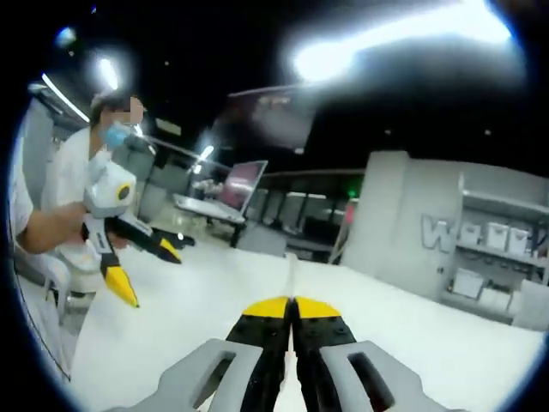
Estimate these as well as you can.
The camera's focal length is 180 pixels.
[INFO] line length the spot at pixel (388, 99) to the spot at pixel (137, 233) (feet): 8.8
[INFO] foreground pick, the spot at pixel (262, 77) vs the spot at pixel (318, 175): spot at pixel (262, 77)
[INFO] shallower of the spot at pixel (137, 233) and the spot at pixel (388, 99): spot at pixel (137, 233)
